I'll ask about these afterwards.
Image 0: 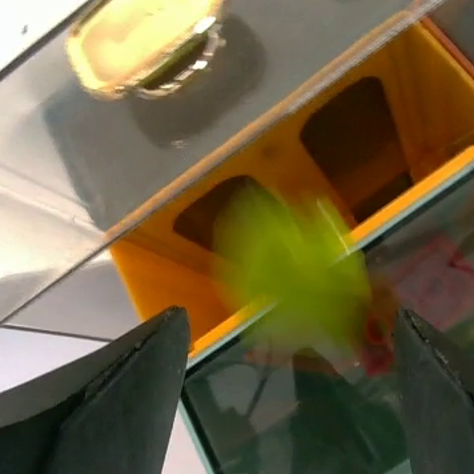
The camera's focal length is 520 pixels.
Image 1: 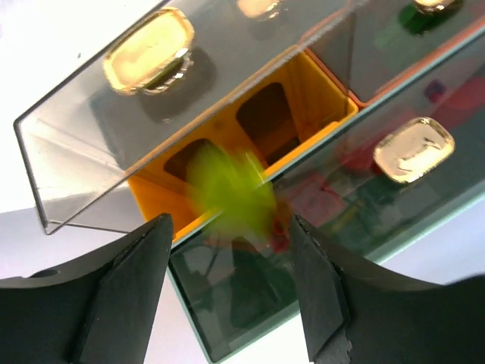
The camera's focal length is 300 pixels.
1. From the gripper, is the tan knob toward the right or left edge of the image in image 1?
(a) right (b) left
b
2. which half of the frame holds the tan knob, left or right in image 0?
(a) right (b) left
b
